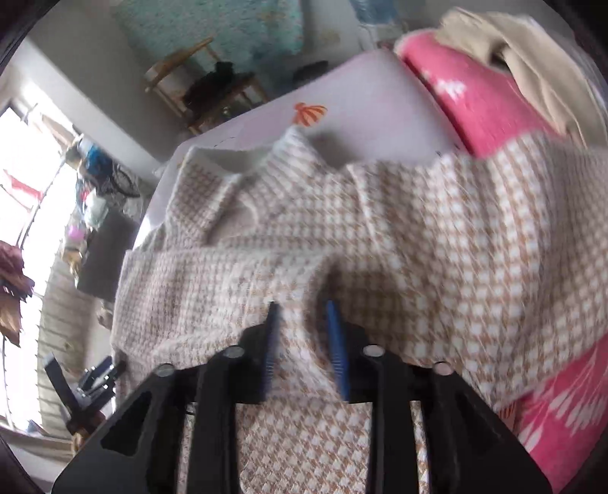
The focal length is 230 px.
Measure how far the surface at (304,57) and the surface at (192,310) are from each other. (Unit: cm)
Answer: 163.6 cm
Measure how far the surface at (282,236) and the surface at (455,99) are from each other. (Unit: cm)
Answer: 26.5 cm
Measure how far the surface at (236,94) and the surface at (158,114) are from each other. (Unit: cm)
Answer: 80.8 cm
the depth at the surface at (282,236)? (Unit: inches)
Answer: 9.0 in
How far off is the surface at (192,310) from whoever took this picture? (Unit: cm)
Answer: 22.4 cm
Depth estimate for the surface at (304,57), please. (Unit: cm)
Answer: 114.5 cm
